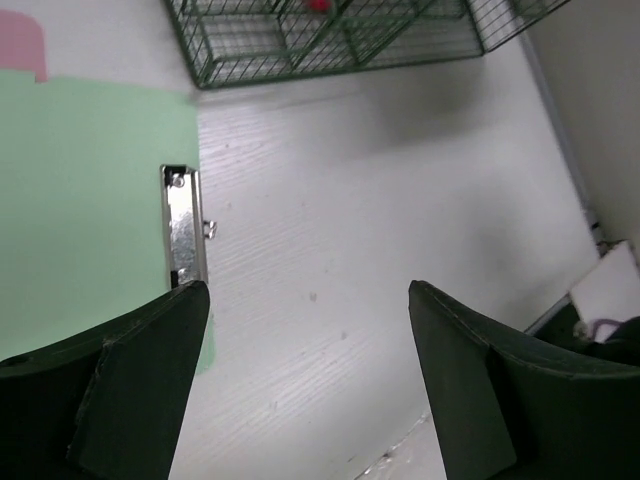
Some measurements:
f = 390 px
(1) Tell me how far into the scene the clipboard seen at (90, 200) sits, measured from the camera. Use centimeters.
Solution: 27.2 centimeters or so.
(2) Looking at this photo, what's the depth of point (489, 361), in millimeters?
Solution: About 79 millimeters.
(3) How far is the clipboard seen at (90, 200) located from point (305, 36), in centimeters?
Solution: Somewhere around 25.3 centimeters.
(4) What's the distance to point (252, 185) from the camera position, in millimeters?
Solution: Its depth is about 334 millimeters.
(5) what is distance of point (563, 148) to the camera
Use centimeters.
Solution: It's about 59.6 centimeters away.
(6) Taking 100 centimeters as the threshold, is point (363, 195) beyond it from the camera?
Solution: no
